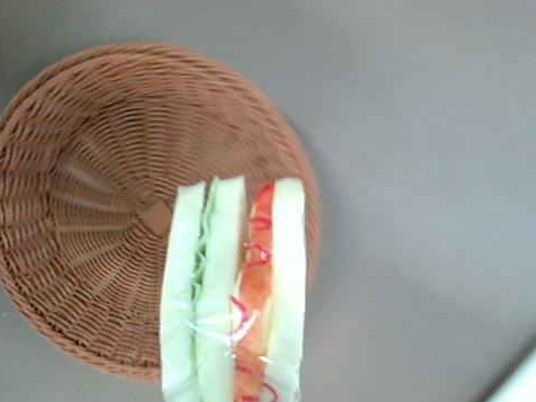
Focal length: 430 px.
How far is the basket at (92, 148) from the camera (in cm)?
36.6
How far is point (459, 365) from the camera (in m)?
0.440
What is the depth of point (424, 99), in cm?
38.5
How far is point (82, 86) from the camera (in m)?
0.346
